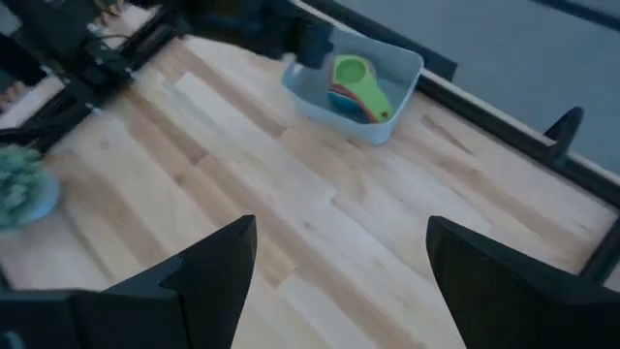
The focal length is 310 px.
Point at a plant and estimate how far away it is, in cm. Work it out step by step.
Location: (20, 159)
Opposite edges: (21, 147), (21, 222)
Size in pixels = 222 - 147 = 75 px
Real size ~ 12.9 cm
Depth = focal length * real size / size in pixels = 310 * 12.9 / 75 = 53.3 cm
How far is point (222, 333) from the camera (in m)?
0.08
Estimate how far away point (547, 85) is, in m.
1.38
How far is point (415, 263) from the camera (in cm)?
45.1
